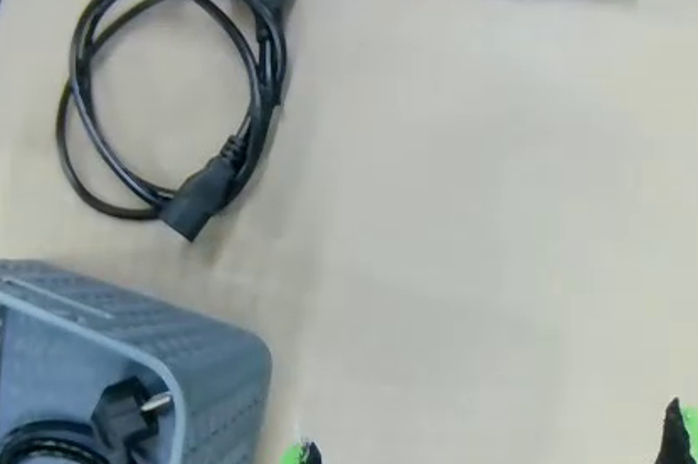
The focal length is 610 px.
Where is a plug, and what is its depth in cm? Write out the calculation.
Location: (200, 197)
Endpoints: (173, 228), (244, 149)
Size in the image = sqrt((244 - 173)^2 + (228 - 149)^2) = 106 px
Real size: about 5.6 cm
Depth = focal length * real size / size in the image = 610 * 5.6 / 106 = 32.2 cm
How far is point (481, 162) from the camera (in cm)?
31.8
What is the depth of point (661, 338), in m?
0.314
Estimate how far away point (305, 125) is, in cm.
32.9
